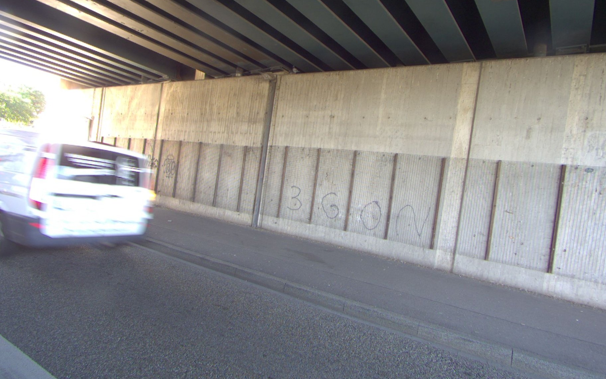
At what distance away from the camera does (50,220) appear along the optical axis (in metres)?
4.19

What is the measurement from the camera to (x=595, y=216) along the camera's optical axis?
19.8 feet

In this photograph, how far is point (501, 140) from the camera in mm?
6865

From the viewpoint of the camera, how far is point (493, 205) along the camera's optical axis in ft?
22.4

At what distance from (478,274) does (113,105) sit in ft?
49.5

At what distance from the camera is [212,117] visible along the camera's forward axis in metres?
11.2

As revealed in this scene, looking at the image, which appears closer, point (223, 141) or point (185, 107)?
point (223, 141)

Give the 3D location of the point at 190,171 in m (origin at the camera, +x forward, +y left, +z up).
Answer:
(11.54, 3.98, 0.63)

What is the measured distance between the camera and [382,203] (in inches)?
316

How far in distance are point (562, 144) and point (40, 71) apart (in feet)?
66.6

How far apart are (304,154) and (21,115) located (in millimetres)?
68165

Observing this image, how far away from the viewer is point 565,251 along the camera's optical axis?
6.21m

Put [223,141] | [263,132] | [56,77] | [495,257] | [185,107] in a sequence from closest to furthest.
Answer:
1. [495,257]
2. [263,132]
3. [223,141]
4. [185,107]
5. [56,77]

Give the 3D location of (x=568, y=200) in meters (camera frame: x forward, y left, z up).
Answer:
(6.23, -5.00, -0.20)

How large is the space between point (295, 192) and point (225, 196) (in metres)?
2.70

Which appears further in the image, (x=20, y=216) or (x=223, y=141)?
(x=223, y=141)

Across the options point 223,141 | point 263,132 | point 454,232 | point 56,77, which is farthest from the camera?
point 56,77

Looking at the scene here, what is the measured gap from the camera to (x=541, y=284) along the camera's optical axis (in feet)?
20.8

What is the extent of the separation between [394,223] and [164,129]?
30.4 feet

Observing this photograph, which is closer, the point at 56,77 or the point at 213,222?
the point at 213,222

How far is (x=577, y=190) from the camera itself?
20.3 ft

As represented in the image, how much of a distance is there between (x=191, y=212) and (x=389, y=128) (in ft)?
23.7

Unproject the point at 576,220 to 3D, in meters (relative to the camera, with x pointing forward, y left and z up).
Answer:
(6.18, -5.11, -0.57)
